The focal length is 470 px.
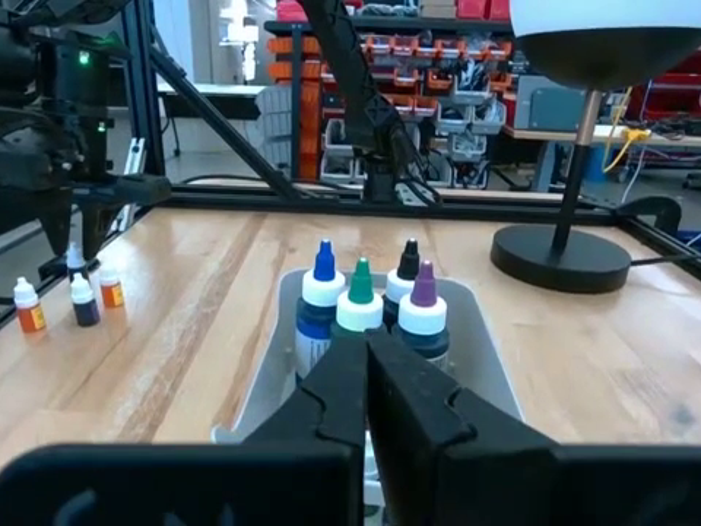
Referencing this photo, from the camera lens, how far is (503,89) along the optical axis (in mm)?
2158

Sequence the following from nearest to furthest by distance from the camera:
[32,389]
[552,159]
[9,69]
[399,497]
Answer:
[399,497], [32,389], [9,69], [552,159]

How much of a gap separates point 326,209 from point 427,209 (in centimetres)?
15.5

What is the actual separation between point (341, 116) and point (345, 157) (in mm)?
266

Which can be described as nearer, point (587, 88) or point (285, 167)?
point (587, 88)

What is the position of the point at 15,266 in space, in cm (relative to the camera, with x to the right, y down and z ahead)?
(-173.2, 1.9, 231.1)

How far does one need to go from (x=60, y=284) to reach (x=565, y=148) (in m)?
2.454

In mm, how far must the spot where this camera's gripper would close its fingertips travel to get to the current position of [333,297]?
184

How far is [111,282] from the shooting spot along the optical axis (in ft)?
1.433

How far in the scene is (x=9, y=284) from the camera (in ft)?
7.040

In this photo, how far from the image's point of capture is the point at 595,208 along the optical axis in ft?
2.480

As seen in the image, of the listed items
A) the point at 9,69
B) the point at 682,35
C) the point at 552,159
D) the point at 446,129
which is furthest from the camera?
the point at 552,159

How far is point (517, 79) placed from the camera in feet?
7.029

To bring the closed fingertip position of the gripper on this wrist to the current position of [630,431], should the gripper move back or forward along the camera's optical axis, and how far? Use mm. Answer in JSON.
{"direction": "forward", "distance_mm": 225}

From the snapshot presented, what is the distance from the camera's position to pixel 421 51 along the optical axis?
2.084m

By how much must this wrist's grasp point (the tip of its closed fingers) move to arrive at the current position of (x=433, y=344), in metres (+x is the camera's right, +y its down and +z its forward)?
(0.045, 0.029, 0.170)

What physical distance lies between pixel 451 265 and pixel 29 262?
8.364ft

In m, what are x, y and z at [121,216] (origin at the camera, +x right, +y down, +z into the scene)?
(-0.321, -0.064, 0.641)

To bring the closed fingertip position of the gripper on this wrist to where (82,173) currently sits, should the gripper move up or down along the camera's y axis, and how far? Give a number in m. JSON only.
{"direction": "up", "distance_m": 0.102}

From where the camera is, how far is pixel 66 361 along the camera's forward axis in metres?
0.362

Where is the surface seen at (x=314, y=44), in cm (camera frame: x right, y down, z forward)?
(-18.3, -109.3, 235.9)

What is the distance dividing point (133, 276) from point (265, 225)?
0.215m

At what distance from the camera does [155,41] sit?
0.638 meters

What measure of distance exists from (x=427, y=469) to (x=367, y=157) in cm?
67.8

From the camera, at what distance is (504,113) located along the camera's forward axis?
7.165ft

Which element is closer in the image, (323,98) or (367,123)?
(367,123)

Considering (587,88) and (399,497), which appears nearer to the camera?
(399,497)
